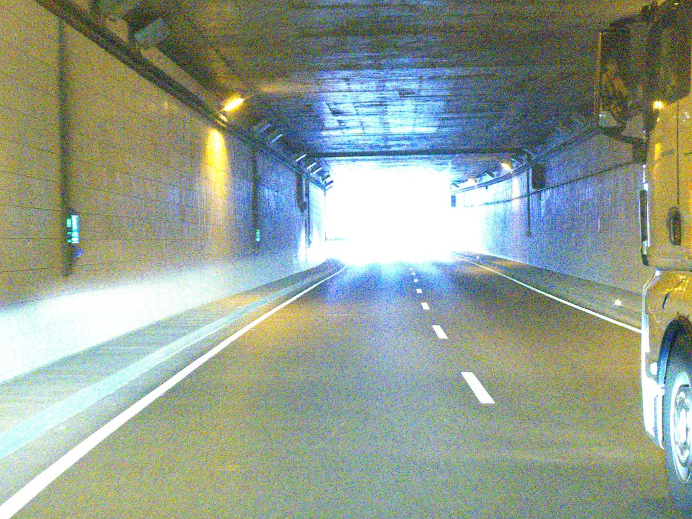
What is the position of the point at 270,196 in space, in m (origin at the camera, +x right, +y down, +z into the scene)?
(-2.04, -1.70, 42.75)

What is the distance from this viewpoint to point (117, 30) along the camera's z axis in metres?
19.3

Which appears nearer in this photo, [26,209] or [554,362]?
[26,209]

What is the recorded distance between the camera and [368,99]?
36.7m

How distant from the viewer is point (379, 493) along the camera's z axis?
9312 mm

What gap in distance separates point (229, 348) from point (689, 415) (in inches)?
496

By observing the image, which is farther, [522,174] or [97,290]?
[522,174]

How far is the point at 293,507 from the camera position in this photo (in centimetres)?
871

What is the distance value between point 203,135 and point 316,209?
1330 inches

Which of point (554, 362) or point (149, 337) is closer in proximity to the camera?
point (554, 362)

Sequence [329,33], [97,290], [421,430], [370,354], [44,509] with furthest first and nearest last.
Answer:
[329,33], [370,354], [97,290], [421,430], [44,509]

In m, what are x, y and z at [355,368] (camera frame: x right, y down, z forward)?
(0.11, 1.23, 17.83)

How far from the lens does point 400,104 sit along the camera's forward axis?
38588mm

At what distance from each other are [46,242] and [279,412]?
3467mm

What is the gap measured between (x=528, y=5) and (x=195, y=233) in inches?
315

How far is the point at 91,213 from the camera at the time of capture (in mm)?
17672

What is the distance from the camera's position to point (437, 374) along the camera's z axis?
17.0 m

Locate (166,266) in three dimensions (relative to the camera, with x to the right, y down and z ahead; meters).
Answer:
(-2.71, 0.11, 23.76)

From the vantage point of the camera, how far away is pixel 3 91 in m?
13.7

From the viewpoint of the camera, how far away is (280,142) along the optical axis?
46.0 metres

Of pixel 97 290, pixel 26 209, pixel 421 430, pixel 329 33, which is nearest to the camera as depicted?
pixel 421 430

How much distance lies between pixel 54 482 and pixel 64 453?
134 cm

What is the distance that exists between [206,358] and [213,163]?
1147 cm
